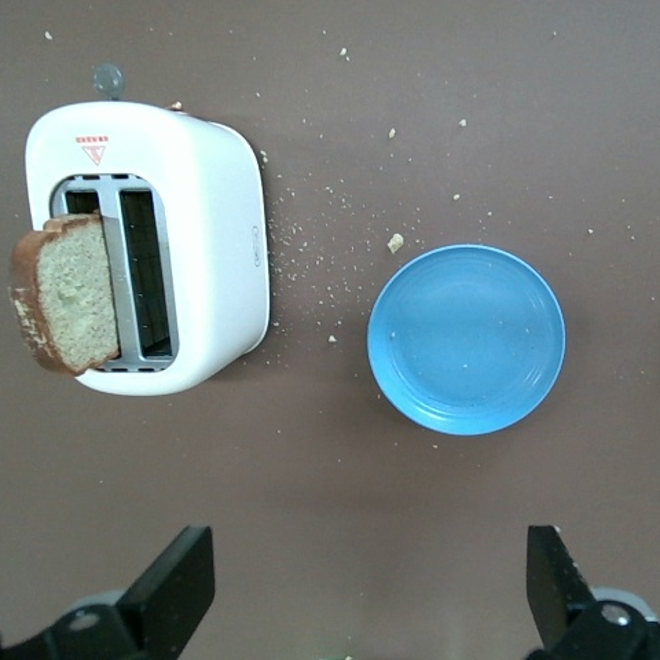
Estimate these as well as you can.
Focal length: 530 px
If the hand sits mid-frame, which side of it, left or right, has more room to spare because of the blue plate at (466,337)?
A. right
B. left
B. left

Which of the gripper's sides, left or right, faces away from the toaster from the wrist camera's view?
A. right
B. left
A. right

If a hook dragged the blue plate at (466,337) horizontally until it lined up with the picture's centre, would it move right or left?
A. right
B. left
B. left

